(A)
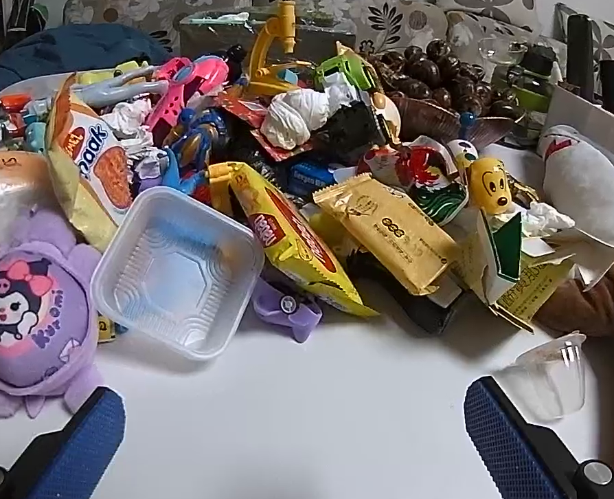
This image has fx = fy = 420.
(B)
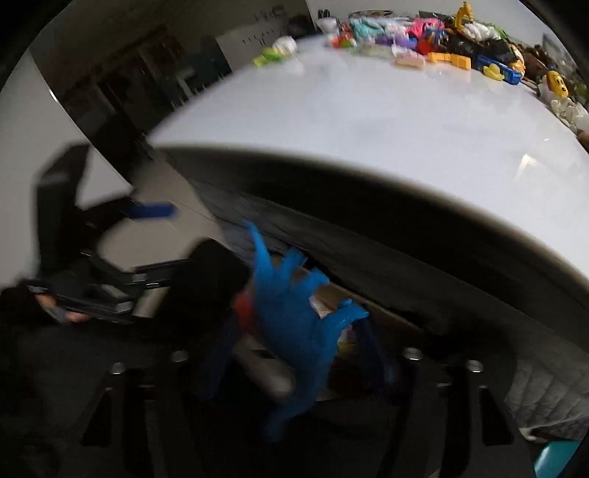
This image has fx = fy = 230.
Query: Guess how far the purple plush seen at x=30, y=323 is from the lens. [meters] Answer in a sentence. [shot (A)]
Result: The purple plush seen at x=30, y=323 is at a depth of 0.15 m.
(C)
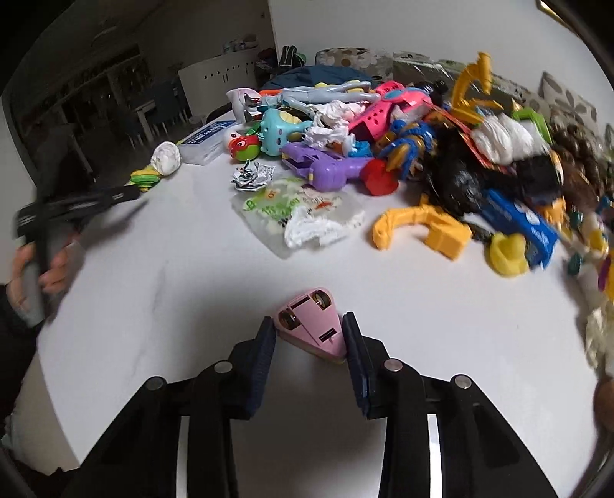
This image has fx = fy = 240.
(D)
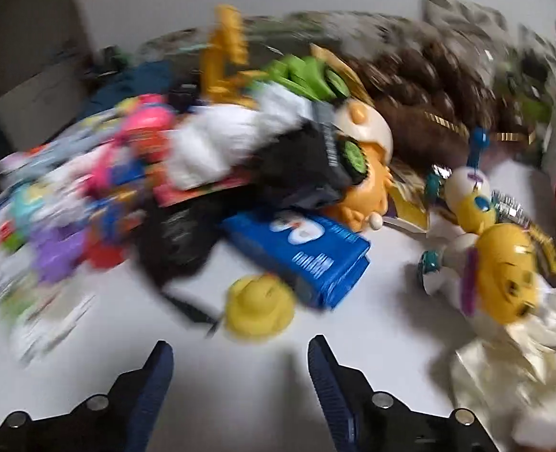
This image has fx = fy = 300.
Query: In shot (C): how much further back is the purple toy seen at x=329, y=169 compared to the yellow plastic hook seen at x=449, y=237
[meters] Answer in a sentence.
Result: Compared with the yellow plastic hook seen at x=449, y=237, the purple toy seen at x=329, y=169 is farther from the lens by 0.03 m.
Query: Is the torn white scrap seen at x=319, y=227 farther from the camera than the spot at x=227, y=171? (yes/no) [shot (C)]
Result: No.
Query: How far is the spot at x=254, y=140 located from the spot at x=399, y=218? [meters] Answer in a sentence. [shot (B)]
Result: distance from the spot at x=254, y=140 to the spot at x=399, y=218 is roughly 0.12 m
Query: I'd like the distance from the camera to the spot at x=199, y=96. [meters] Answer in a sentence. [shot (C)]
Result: The spot at x=199, y=96 has a depth from the camera of 2.02 m.
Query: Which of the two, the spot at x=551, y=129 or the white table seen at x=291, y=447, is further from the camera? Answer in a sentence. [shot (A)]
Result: Of the spot at x=551, y=129 and the white table seen at x=291, y=447, the more distant from the viewpoint is the spot at x=551, y=129.
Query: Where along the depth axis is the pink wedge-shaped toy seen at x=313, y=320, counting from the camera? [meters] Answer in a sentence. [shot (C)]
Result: In camera coordinates, the pink wedge-shaped toy seen at x=313, y=320 has a depth of 0.12 m.
